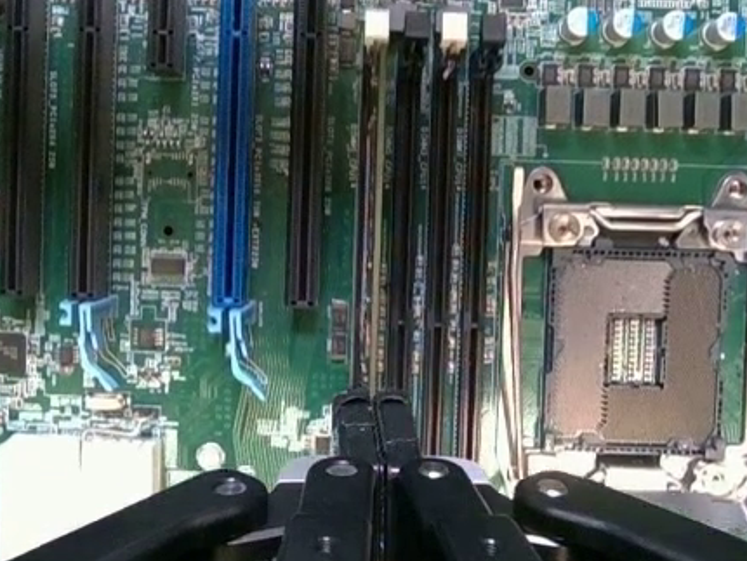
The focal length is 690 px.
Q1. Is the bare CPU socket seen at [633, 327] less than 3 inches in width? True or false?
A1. true

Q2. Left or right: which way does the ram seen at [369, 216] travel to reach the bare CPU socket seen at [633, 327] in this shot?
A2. right

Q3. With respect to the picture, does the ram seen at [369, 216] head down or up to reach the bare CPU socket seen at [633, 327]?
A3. down

